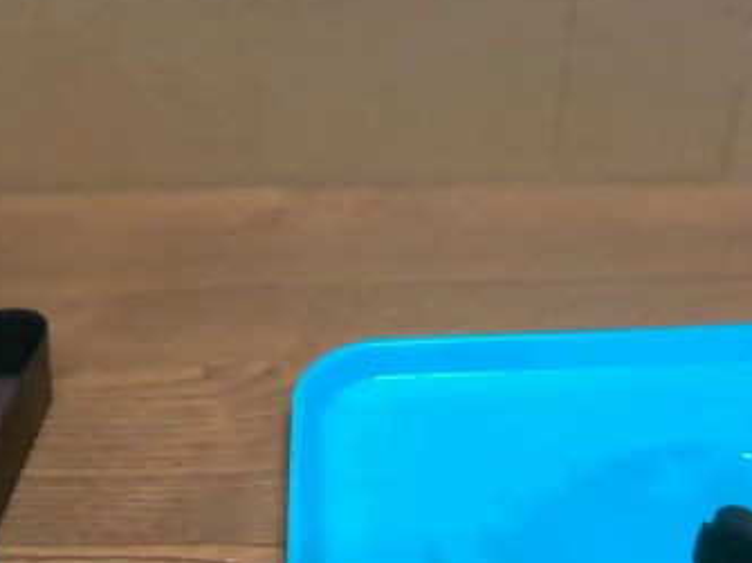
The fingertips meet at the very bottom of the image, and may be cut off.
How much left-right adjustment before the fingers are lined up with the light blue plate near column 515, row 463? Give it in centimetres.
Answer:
Just about 7.7 centimeters to the right.
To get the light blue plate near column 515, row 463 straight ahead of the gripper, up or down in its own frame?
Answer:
It's down.
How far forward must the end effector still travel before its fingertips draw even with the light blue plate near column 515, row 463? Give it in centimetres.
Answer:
19.1 centimeters.
